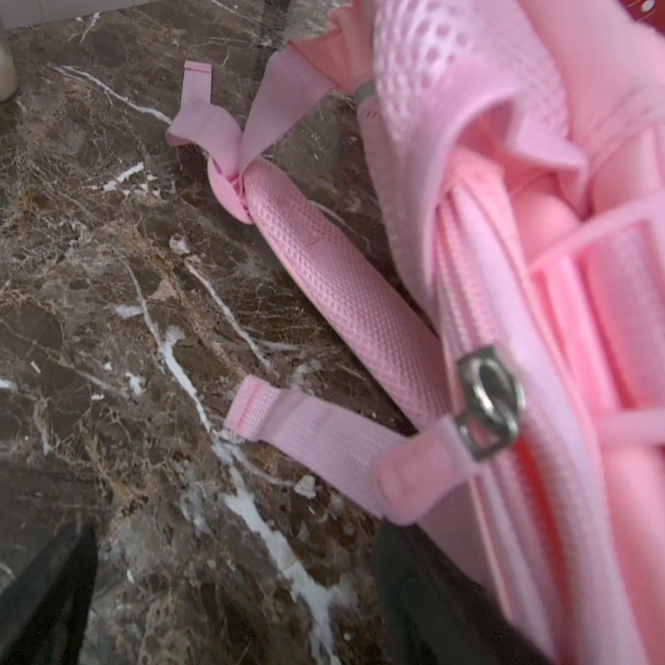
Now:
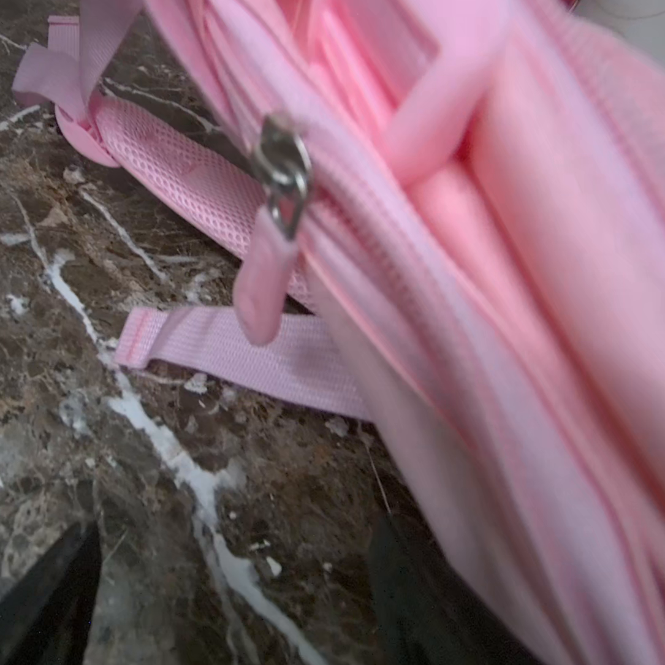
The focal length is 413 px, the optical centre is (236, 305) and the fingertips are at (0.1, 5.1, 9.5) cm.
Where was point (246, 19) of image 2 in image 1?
[490, 241]
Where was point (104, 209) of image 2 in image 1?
[209, 285]
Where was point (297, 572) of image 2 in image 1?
out of view
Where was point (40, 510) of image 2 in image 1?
[169, 612]
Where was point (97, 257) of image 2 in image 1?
[206, 338]
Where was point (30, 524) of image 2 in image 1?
[160, 626]
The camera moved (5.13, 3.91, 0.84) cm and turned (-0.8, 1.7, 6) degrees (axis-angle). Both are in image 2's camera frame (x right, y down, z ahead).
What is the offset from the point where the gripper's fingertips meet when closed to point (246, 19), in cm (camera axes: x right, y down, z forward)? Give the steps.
Same point in image 1: (490, 241)
Lens distortion: small
Without the rotation = (490, 241) rotated by (0.8, -1.7, -6) degrees = (466, 211)
Parallax in x = 466 - 246 = 220 px
Pixels from centre = 466 - 236 = 230 px
Depth = (focal length * move right - pixels from centre * move ahead) / parallax = (413 * 5.13 - 230 * 0.84) / 220 = (2118.69 - 193.2) / 220 = 1925.49 / 220 = 8.8 cm
Right of the camera: about 0.2 cm
Down from the camera: about -5.7 cm
Offset = (right, down, depth) - fingertips = (0.2, -5.7, 8.8) - (0.1, 5.1, 9.5) = (0.1, -10.8, -0.7) cm
Would the fingertips close on that exact spot? no
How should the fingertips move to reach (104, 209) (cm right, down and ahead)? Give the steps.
Same point in image 1: (209, 285)
Lens distortion: small
Without the rotation = (209, 285) rotated by (0.8, -1.7, -6) degrees = (194, 283)
Parallax in x = 194 - 104 = 90 px
Pixels from centre = 194 - 236 = -42 px
Depth = (focal length * move right - pixels from centre * move ahead) / parallax = (413 * 5.13 - (-42) * 0.84) / 90 = (2118.69 - (-35.28)) / 90 = 2153.97 / 90 = 23.9 cm
Right of the camera: about -7.7 cm
Down from the camera: about -5.2 cm
Offset = (right, down, depth) - fingertips = (-7.7, -5.2, 23.9) - (0.1, 5.1, 9.5) = (-7.8, -10.3, 14.4) cm
Would the fingertips close on that exact spot? no
